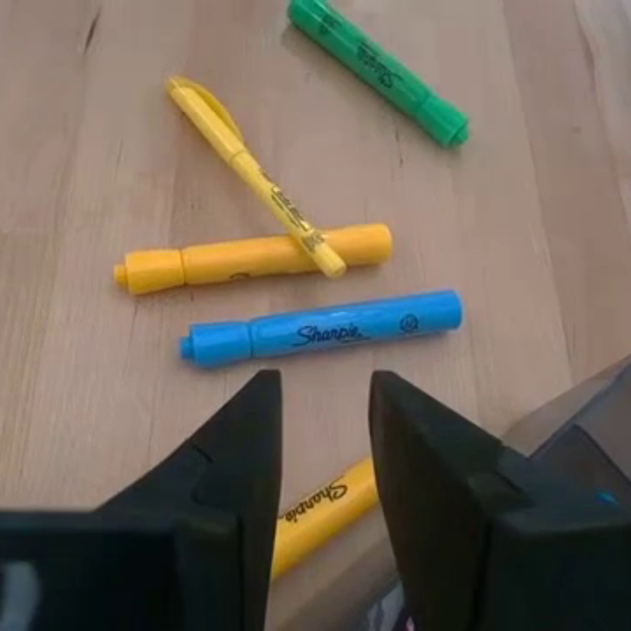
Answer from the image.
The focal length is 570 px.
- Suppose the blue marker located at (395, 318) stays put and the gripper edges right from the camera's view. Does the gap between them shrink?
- yes
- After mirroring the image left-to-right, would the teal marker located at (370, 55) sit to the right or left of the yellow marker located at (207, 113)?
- left
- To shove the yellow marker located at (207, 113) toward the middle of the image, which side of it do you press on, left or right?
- left
